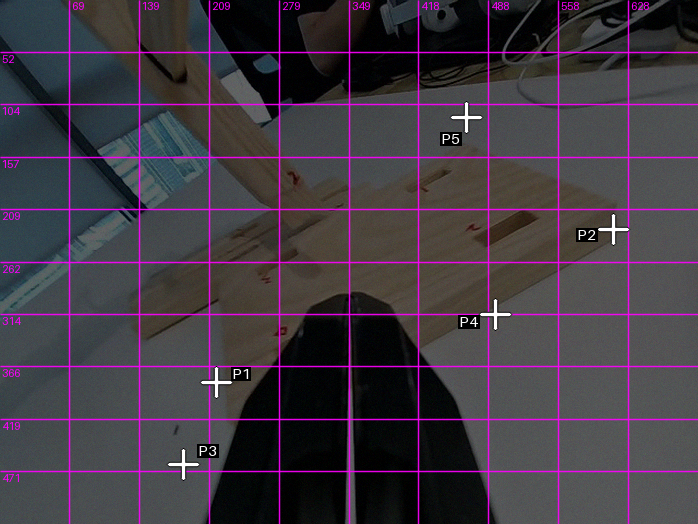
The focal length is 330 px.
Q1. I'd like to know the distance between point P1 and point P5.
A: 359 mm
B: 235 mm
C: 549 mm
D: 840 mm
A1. A: 359 mm

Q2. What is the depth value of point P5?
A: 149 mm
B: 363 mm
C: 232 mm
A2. B: 363 mm

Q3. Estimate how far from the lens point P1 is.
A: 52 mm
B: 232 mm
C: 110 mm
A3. B: 232 mm

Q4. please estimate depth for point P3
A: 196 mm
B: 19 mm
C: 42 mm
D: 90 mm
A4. A: 196 mm

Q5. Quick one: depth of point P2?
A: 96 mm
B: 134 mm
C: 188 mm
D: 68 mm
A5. C: 188 mm

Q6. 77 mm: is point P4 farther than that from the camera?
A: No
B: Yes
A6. B: Yes

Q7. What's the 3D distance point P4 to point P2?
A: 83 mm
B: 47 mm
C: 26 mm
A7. A: 83 mm

